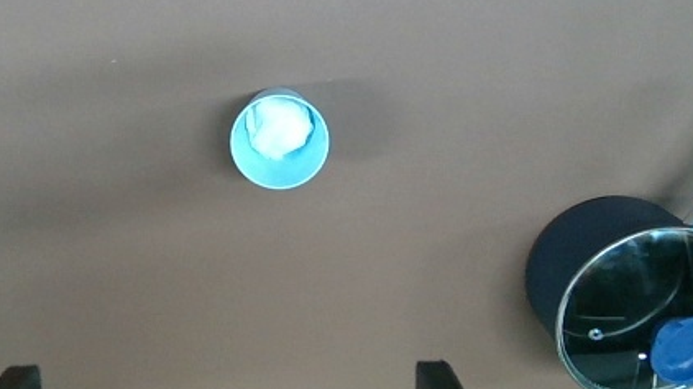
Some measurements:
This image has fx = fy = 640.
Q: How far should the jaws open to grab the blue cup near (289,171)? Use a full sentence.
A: Measured across, the blue cup near (289,171) comes to 8.5 cm.
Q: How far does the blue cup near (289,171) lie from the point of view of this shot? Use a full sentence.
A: Seen from the camera, the blue cup near (289,171) lies at a depth of 54.5 cm.
